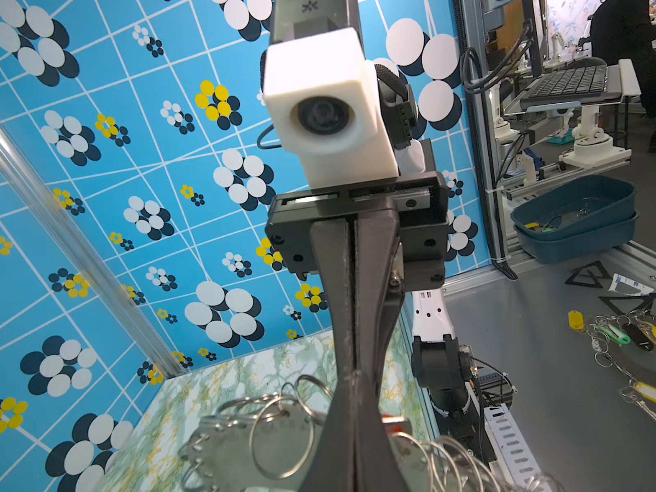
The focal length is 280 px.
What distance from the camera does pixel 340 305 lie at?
0.400ft

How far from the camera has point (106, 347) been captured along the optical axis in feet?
2.551

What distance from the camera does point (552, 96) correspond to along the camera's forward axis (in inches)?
18.19

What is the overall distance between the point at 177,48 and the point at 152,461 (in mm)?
811

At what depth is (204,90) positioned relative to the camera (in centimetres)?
58.9

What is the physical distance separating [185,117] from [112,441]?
2.440ft

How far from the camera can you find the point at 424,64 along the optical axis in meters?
0.545

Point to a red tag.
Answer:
[392, 421]

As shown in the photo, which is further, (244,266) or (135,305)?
(135,305)

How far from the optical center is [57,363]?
2.221ft

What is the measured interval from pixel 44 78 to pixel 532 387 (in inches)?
42.65

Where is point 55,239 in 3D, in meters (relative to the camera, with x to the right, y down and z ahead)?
(-0.647, -0.018, 0.718)

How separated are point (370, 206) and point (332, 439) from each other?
0.096 m

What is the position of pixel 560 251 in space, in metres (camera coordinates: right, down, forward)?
(0.572, 0.012, 0.627)

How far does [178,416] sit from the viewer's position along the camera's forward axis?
73.7 centimetres

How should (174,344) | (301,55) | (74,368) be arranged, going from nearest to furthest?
1. (301,55)
2. (74,368)
3. (174,344)

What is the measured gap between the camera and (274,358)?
0.772 meters

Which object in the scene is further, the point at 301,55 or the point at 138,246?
the point at 138,246
